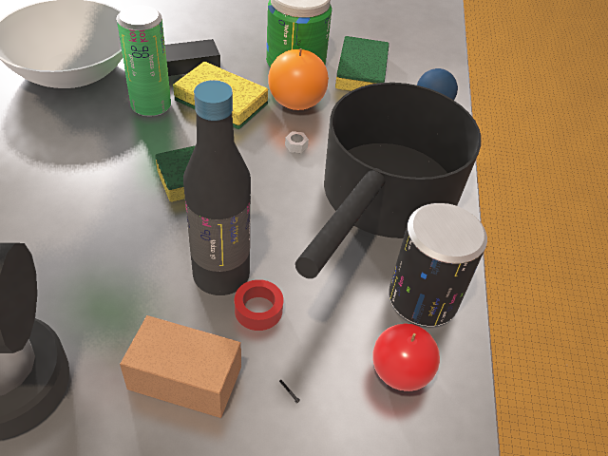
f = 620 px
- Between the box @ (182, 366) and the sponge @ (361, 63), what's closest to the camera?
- the box
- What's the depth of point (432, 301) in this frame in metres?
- 0.596 m
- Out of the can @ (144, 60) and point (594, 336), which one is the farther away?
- point (594, 336)
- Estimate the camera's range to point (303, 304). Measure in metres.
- 0.639 m
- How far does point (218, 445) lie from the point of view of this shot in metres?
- 0.535 m
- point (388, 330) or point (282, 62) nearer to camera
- point (388, 330)
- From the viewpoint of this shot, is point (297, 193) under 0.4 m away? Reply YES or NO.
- NO
